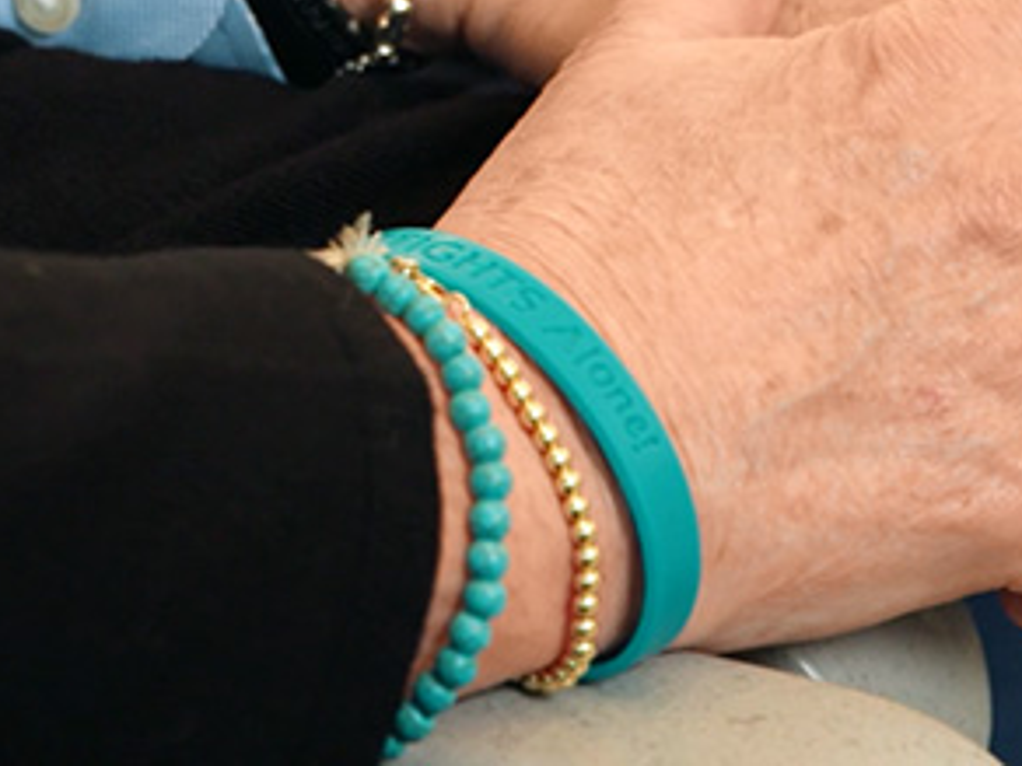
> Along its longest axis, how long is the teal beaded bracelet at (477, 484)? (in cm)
Approx. 5.3 centimetres
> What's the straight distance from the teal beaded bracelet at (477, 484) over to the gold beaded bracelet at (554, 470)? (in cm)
Approx. 1.3 centimetres
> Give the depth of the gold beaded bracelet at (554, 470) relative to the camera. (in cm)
Approx. 37.6 centimetres
